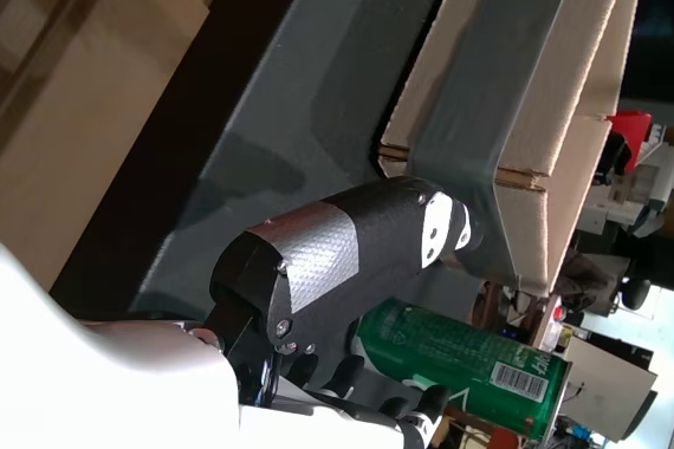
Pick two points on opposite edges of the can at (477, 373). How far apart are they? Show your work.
True size ~ 12.2 cm
Endpoints: (357, 330), (559, 402)
Size in the image = sqrt((559 - 357)**2 + (402 - 330)**2) = 214 px
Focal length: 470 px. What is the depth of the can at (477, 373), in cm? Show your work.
Distance = focal length * true size / size in the image = 470 * 12.2 / 214 = 26.8 cm
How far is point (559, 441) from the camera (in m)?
1.927
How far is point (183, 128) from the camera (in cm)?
16.7
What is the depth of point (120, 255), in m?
0.160
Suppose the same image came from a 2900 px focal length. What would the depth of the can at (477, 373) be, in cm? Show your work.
Distance = focal length * true size / size in the image = 2900 * 12.2 / 214 = 165.3 cm
